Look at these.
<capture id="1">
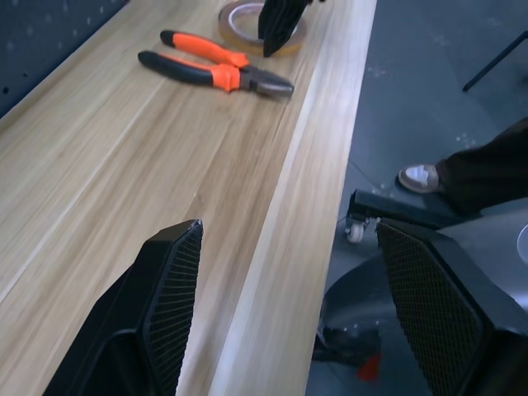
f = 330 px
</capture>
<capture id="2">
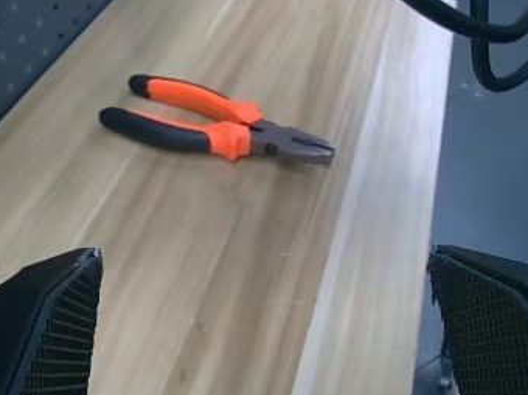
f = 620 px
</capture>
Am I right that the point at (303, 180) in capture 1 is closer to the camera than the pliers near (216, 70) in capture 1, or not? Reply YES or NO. YES
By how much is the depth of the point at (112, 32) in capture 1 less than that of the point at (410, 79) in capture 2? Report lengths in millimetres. 121
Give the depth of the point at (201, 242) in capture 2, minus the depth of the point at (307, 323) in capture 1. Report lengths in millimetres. 130
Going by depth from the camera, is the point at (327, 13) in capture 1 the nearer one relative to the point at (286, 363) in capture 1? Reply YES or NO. NO
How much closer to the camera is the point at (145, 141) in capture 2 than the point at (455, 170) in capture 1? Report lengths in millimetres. 681
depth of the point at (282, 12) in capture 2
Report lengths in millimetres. 508
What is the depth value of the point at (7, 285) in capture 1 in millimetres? 190
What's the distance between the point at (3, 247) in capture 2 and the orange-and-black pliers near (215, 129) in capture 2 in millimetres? 141
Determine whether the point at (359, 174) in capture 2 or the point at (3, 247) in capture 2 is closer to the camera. point at (3, 247) in capture 2
